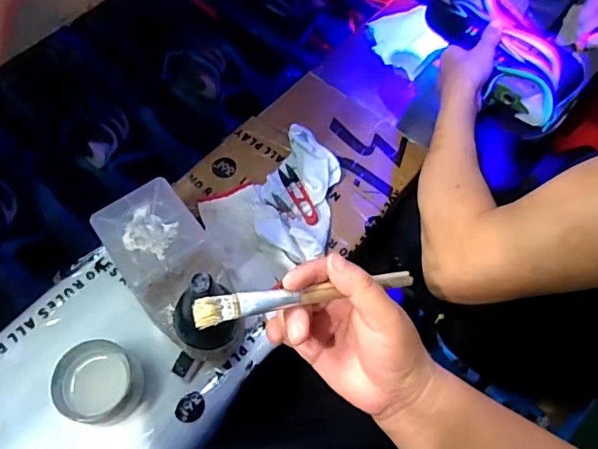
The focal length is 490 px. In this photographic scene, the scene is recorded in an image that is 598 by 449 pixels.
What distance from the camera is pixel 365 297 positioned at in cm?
31.1

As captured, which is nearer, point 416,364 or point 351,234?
point 416,364

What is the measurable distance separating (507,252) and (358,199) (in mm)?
257

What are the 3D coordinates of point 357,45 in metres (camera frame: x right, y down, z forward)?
(0.102, -0.312, 0.856)

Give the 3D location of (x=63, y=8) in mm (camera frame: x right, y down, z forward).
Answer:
(-168, -154, 351)

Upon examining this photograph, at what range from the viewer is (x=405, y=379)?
324mm

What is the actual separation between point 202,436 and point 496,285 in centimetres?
35.3

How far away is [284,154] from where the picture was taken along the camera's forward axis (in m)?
0.709

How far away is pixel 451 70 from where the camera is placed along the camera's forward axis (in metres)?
0.619

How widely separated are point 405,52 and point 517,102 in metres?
0.249

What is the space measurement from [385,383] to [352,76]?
0.605 m

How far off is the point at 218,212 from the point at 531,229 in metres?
0.381

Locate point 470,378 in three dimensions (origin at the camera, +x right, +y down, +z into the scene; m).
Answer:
(0.291, 0.262, 0.835)

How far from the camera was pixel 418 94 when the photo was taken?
2.574ft

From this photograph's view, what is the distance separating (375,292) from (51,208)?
0.558 meters

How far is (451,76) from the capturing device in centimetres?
61.2

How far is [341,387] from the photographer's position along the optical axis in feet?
1.177

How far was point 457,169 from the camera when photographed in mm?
542

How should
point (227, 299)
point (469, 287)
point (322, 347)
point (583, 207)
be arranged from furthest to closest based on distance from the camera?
point (469, 287) > point (583, 207) > point (322, 347) > point (227, 299)

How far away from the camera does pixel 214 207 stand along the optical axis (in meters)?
0.655

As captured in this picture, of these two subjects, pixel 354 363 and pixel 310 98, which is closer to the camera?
pixel 354 363

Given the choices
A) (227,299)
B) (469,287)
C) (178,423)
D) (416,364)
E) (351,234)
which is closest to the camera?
(227,299)

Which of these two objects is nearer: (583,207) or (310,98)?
(583,207)
